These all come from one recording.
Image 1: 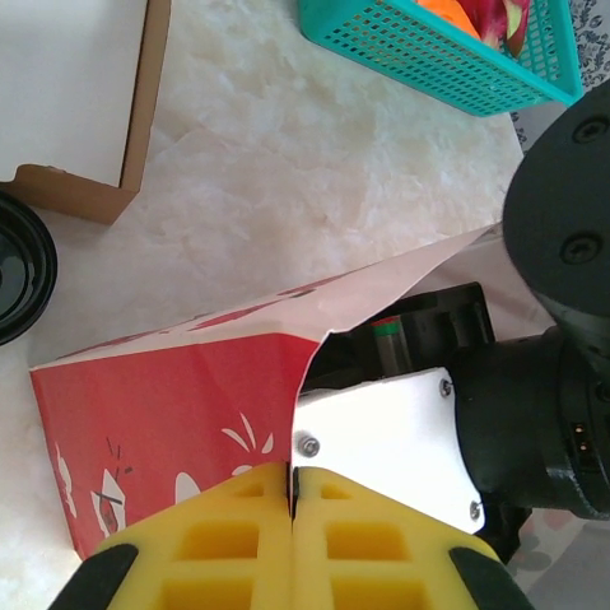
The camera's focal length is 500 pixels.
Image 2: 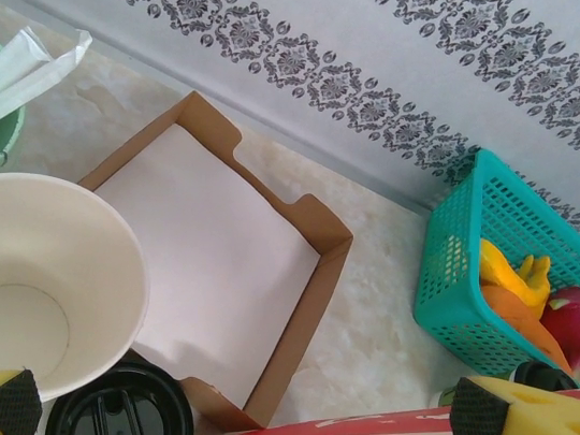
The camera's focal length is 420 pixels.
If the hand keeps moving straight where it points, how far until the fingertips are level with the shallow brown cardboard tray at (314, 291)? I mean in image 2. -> 10.5 in or so.
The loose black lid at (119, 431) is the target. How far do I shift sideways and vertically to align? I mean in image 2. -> The move is 3.2 in to the left and 6.3 in down.
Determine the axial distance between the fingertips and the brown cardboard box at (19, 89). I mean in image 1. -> Approximately 10.4 in.
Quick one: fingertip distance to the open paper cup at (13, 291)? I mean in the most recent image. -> Looks like 7.9 in.
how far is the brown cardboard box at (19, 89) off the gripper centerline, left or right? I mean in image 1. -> Probably 6.7 in to the left.
